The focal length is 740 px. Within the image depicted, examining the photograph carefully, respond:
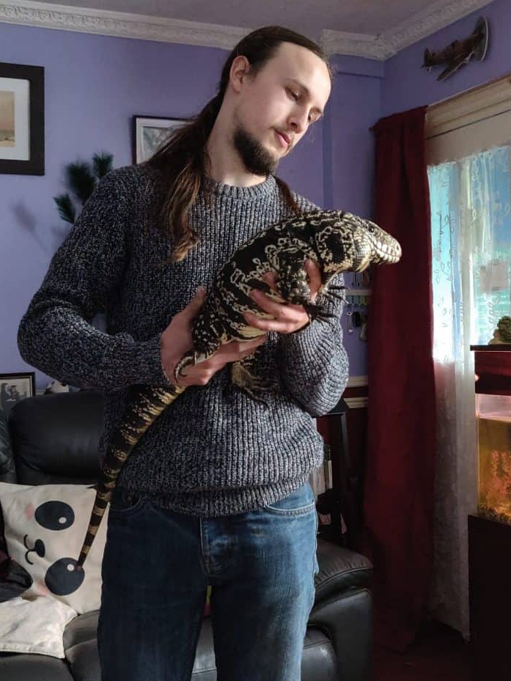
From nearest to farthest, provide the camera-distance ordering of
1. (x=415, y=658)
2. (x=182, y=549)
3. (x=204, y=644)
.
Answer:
(x=182, y=549)
(x=204, y=644)
(x=415, y=658)

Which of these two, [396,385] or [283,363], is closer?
[283,363]

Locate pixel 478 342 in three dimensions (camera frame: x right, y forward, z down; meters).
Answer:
(0.99, 3.27, 0.01)

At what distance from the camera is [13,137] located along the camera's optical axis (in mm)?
3366

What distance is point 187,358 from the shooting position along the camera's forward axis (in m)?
1.01

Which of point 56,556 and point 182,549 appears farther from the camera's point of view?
point 56,556

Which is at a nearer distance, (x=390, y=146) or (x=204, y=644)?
(x=204, y=644)

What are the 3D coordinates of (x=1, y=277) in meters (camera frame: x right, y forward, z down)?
(-1.16, 3.36, -0.29)

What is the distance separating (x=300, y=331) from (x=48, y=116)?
2765 mm

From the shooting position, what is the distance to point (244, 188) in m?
1.19

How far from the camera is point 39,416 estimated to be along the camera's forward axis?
2791 millimetres

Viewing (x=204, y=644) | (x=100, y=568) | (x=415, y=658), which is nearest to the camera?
(x=204, y=644)

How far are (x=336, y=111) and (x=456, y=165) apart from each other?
0.76m

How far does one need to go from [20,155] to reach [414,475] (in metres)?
2.38

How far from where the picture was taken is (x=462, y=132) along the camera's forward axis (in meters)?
3.32

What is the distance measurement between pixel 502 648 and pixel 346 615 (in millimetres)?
557

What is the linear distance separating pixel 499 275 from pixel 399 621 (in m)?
1.65

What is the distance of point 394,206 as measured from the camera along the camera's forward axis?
3552mm

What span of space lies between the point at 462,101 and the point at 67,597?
2.58 m

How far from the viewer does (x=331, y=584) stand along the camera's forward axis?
8.24 feet

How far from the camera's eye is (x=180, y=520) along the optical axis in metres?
1.05

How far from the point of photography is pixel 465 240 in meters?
3.30

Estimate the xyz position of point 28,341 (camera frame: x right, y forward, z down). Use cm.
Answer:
(-34, 111, 0)
